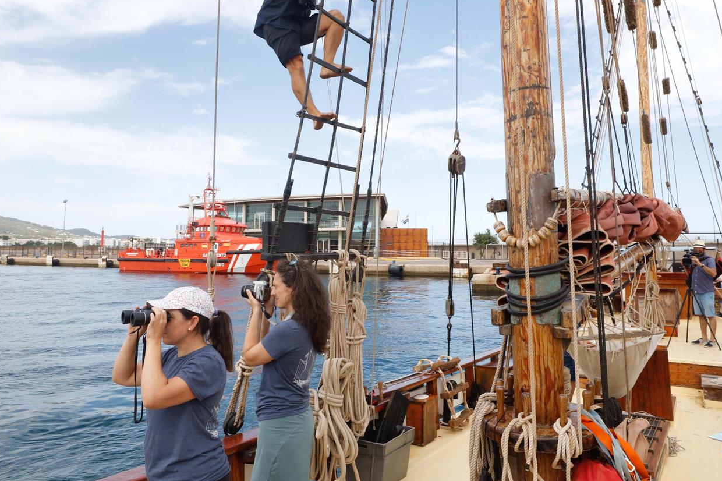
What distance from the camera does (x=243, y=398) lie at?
9.21 ft

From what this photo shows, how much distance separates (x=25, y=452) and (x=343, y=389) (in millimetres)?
6020

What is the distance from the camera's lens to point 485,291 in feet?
86.5

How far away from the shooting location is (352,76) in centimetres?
373

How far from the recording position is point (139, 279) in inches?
1415

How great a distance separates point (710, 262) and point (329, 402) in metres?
10.6

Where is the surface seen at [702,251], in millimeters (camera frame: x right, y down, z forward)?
(6298, 197, 9471)

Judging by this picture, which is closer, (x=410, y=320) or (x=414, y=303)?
(x=410, y=320)

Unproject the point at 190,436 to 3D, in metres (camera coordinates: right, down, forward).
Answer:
(-0.58, 0.66, 1.92)

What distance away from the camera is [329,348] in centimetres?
319

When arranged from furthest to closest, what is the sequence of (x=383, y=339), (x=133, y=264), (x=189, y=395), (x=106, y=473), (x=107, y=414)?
1. (x=133, y=264)
2. (x=383, y=339)
3. (x=107, y=414)
4. (x=106, y=473)
5. (x=189, y=395)

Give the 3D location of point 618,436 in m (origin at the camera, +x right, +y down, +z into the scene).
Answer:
(1.01, 0.76, 2.08)

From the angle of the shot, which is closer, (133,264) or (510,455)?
(510,455)

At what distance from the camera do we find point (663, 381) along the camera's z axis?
4.35 metres

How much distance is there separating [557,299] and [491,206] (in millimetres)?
450

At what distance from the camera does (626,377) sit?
10.1 feet

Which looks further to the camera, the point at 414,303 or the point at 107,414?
the point at 414,303

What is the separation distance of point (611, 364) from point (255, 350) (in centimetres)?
241

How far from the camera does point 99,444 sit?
7.36 m

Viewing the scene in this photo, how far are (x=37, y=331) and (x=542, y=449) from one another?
17788 mm

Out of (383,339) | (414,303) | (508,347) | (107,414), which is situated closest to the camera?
(508,347)

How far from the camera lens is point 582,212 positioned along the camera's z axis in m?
2.03

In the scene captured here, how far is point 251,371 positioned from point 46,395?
8.80 meters
